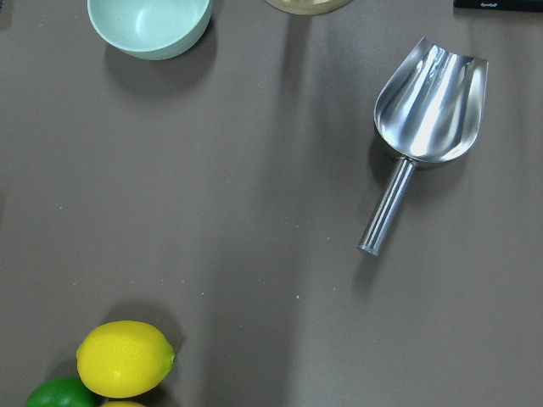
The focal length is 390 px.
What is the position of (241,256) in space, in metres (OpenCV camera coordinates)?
(-0.032, 0.057, 0.408)

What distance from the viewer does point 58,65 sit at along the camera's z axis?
471 mm

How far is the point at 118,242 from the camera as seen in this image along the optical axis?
1.396ft

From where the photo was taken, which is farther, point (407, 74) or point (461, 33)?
point (461, 33)

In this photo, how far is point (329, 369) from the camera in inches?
14.97

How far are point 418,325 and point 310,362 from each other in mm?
111

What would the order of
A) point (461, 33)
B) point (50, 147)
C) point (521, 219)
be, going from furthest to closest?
point (50, 147) → point (461, 33) → point (521, 219)

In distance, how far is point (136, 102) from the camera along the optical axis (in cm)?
45.1

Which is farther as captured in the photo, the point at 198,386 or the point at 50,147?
the point at 50,147

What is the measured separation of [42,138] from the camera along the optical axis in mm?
457

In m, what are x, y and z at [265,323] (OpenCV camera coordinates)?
(-0.007, 0.122, 0.394)

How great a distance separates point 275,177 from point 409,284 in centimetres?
17.3

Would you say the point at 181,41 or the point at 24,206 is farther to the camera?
the point at 24,206

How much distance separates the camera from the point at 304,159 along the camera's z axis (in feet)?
1.370

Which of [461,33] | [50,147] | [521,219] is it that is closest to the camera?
[521,219]

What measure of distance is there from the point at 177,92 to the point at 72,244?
205 mm

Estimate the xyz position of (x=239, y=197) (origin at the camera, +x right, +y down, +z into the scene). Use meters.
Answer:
(-0.035, -0.005, 0.419)

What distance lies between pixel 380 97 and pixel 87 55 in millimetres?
346

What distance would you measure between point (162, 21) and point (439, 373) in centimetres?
47.9

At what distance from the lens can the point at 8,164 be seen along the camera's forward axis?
0.456m

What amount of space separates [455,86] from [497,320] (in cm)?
23.2

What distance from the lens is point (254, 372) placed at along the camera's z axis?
388 millimetres

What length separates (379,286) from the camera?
388 mm
